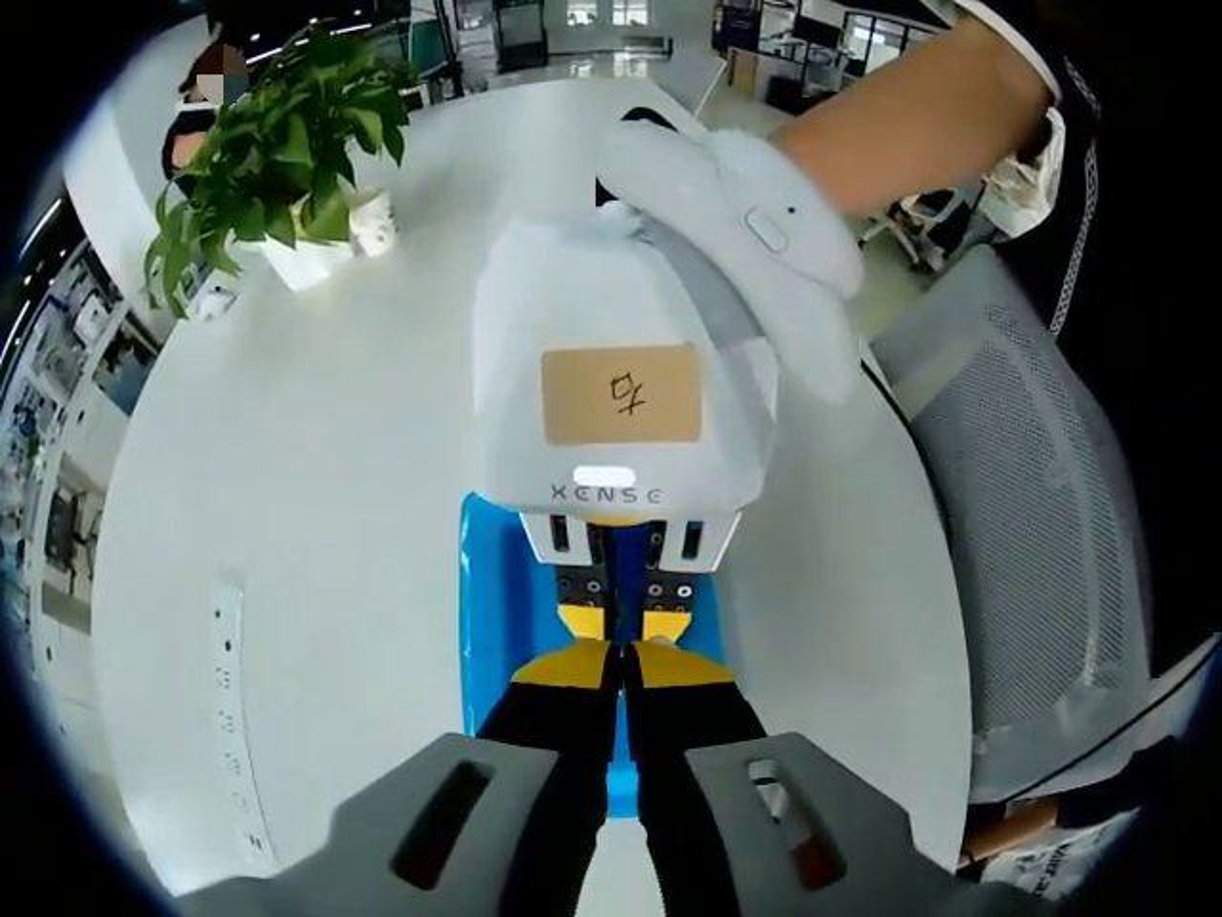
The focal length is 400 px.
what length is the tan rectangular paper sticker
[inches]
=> close to 1.0 inches
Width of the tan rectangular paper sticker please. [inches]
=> Roughly 0.6 inches.
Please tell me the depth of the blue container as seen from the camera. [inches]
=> 8.4 inches or so.
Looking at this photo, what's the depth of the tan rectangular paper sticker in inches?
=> The camera is 2.4 inches from the tan rectangular paper sticker.
